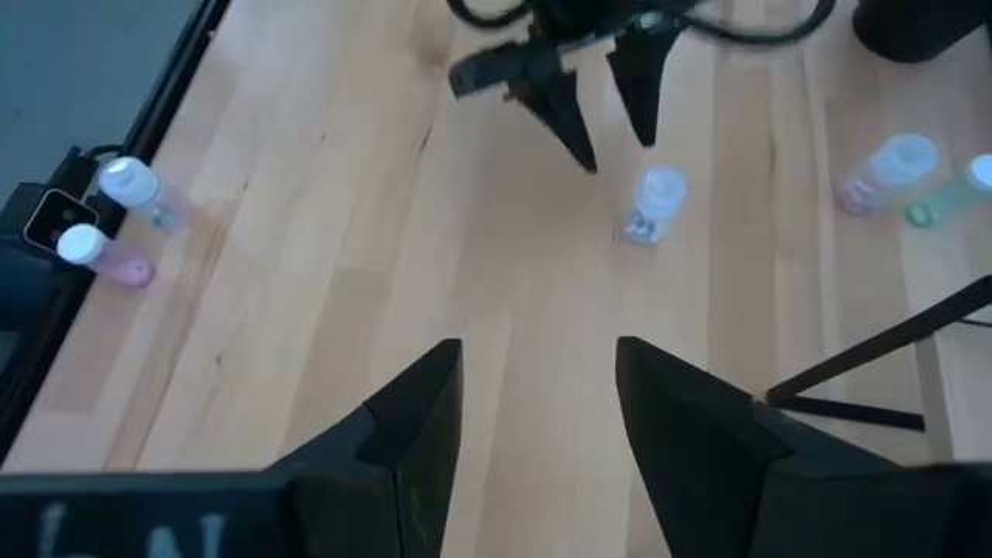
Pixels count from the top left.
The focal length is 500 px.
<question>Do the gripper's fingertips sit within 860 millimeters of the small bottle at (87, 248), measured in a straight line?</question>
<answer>Yes.</answer>
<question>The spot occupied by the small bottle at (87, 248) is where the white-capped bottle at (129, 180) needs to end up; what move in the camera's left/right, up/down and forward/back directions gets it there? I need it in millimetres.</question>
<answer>13 millimeters to the left, 49 millimeters down, 21 millimeters back.</answer>
